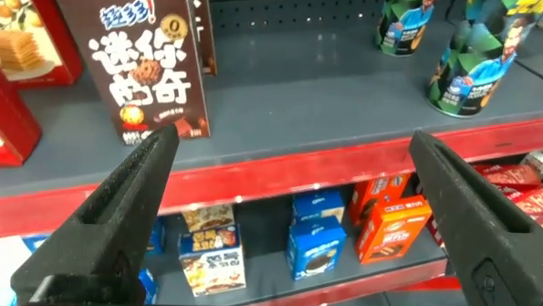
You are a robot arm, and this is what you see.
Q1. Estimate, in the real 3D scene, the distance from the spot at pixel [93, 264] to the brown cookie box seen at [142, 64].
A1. 22.7 cm

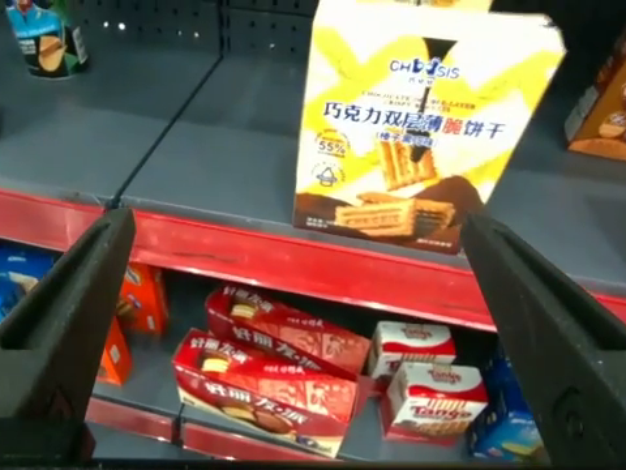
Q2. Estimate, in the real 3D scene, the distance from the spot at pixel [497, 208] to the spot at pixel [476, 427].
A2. 37.6 cm

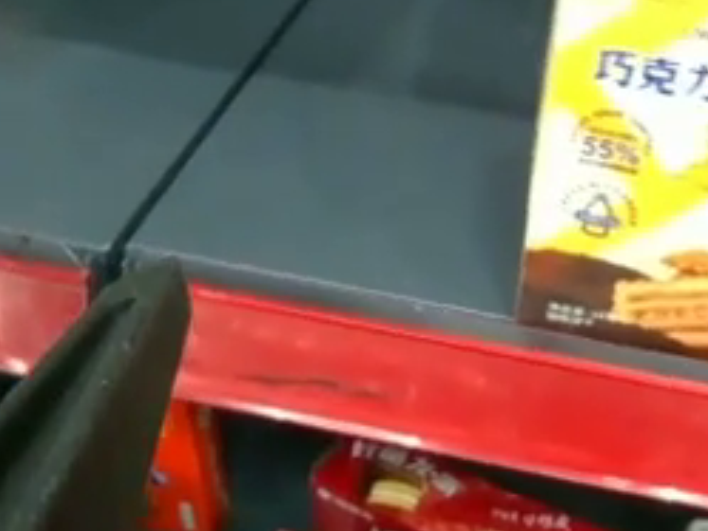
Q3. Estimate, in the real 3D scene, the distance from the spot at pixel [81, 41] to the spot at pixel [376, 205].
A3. 16.9 cm

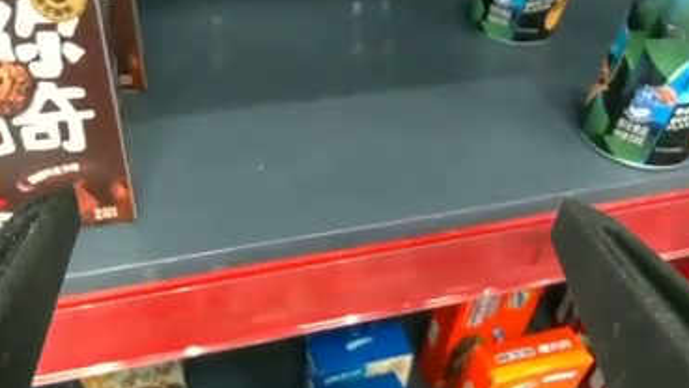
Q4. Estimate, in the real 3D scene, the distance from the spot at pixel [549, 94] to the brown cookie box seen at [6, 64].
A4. 34.3 cm

